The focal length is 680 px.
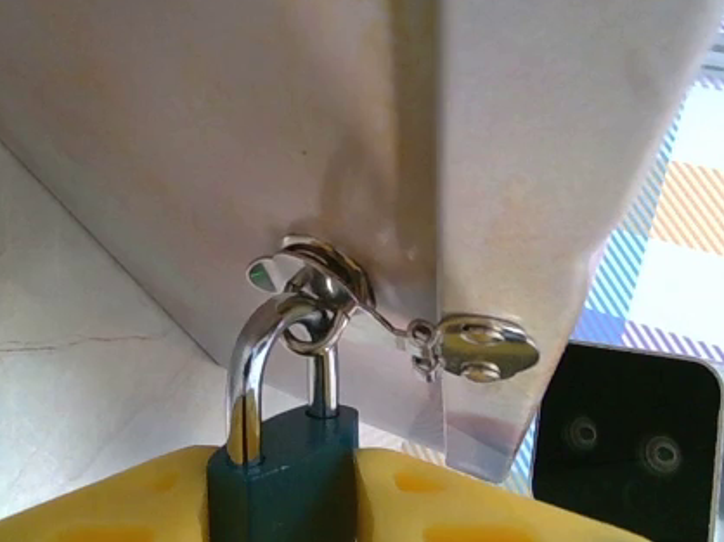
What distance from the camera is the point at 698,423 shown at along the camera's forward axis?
0.485 feet

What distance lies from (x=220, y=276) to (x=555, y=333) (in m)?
0.06

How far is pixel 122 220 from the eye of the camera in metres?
0.11

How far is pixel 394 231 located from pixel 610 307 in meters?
0.69

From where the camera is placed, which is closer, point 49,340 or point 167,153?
point 167,153

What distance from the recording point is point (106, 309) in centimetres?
14.0

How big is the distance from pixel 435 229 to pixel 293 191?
16 mm

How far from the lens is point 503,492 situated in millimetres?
79

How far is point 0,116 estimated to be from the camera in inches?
3.55

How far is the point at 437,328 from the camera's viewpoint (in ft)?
0.27

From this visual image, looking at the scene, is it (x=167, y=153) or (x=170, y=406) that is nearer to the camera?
(x=167, y=153)

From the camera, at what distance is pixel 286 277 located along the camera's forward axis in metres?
0.09

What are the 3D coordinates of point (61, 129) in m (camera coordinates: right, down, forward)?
(-0.040, -0.019, 0.085)

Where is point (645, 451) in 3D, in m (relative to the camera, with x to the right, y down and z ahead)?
(0.060, 0.038, 0.155)

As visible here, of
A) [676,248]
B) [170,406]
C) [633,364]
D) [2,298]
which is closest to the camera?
[2,298]

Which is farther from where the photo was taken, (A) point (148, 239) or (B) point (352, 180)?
(A) point (148, 239)

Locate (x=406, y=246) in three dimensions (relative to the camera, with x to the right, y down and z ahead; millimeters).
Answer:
(4, -3, 73)

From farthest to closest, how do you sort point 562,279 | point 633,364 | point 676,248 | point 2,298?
point 676,248 > point 633,364 > point 2,298 > point 562,279

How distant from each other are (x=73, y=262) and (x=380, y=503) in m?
0.08

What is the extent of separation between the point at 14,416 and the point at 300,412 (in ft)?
0.21

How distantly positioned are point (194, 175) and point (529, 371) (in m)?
0.05

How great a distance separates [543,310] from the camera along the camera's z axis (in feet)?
0.23

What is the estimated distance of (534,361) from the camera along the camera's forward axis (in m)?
0.08
